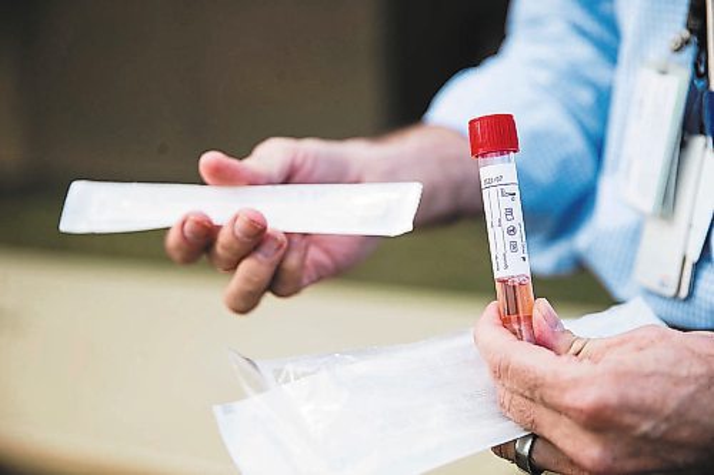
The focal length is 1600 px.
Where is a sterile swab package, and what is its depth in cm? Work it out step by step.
Position in the image: (377, 407)
Edges: (223, 437), (660, 321)
Span in the image = sqrt((660 - 223)**2 + (437 - 321)**2) = 452 px
Actual span ~ 20.2 cm
Depth = focal length * actual span / span in the image = 1600 * 20.2 / 452 = 71.5 cm
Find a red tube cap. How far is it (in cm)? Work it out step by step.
Position in the image: (493, 134)
Edges: (469, 137), (516, 131)
Span in the image = sqrt((516 - 469)**2 + (137 - 131)**2) = 47 px
Actual span ~ 2.0 cm
Depth = focal length * actual span / span in the image = 1600 * 2.0 / 47 = 68.1 cm
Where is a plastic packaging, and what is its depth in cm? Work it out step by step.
Position in the image: (229, 200)
Edges: (66, 206), (417, 206)
Span in the image = 417 - 66 = 351 px
Actual span ~ 17.8 cm
Depth = focal length * actual span / span in the image = 1600 * 17.8 / 351 = 81.1 cm
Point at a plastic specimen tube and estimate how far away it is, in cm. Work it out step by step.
Position in the image: (503, 220)
Edges: (489, 117), (523, 340)
Span in the image = sqrt((523 - 489)**2 + (340 - 117)**2) = 226 px
Actual span ~ 9.6 cm
Depth = focal length * actual span / span in the image = 1600 * 9.6 / 226 = 68.0 cm
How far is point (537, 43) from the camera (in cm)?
100.8
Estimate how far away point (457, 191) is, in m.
0.96
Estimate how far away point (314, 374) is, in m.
0.73
